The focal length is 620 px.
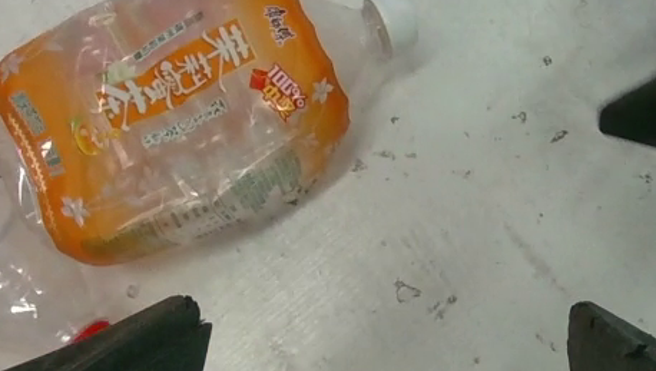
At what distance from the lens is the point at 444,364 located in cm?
31.2

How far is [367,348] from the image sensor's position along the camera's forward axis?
0.317m

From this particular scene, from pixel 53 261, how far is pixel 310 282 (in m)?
0.121

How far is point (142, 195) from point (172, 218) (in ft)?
0.052

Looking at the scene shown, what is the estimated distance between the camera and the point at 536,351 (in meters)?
0.309

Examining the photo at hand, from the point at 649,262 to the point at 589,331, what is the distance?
0.226m

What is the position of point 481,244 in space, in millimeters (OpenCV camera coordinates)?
(83, 31, 325)

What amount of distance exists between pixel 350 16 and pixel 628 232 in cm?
18.6

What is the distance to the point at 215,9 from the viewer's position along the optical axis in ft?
0.941

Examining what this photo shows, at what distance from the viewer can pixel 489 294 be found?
12.53 inches

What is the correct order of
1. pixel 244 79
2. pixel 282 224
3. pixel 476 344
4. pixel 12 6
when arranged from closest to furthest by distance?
pixel 244 79 → pixel 476 344 → pixel 282 224 → pixel 12 6

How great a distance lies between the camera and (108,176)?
27.9 cm

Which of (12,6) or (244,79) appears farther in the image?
(12,6)

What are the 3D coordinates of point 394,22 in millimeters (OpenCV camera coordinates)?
(33, -79, 308)

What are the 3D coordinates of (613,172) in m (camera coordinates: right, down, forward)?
(0.158, -0.008, 0.329)

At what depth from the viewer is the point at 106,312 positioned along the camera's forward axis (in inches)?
13.02

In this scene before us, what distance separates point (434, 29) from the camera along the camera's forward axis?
14.01 inches

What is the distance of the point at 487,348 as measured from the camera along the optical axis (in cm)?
31.2

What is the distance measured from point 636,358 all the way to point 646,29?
1.011ft

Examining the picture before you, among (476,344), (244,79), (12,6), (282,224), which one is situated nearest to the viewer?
(244,79)

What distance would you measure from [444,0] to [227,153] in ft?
0.537

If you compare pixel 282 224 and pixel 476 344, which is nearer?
pixel 476 344
